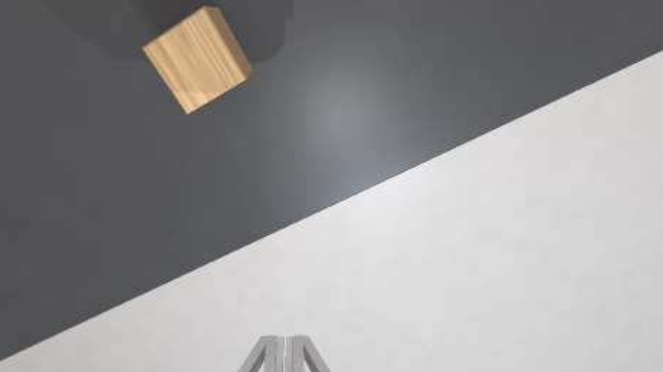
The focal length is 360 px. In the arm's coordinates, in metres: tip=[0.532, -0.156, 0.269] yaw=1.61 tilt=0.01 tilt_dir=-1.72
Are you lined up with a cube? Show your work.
Cube: pixel (199, 58)
Spot straight below the gripper: (293, 133)
Offset right in the image ≈ -0.061 m
Offset up in the image ≈ 0.065 m
Image right, in the arm's axes = (cos(yaw), sin(yaw)) = (cos(1.61), sin(1.61)) = (-0.039, 0.999)
Image up, in the arm's axes = (-sin(yaw), cos(yaw)) = (-0.999, -0.039)
Move = offset right × image right + offset up × image up = -0.061 × (-0.039, 0.999) + 0.065 × (-0.999, -0.039) = (-0.063, -0.063) m
Goal = tip + move = (0.532, -0.156) + (-0.063, -0.063) = (0.469, -0.219) m
Length of the move = √((-0.063)² + (-0.063)²) = 0.089 m
Lined up (within 0.02 m)? 0.089 ≥ 0.02, so no
